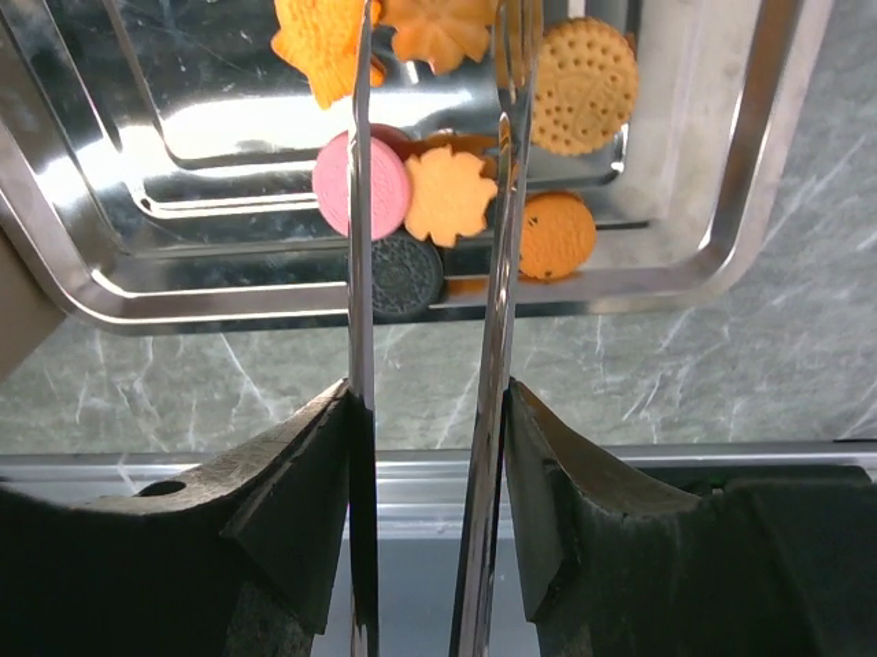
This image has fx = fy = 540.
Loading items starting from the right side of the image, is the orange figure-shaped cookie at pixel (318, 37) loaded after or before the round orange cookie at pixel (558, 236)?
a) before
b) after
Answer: b) after
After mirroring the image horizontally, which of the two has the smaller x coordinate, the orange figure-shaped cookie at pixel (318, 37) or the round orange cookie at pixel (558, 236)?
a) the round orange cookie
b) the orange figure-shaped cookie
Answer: a) the round orange cookie
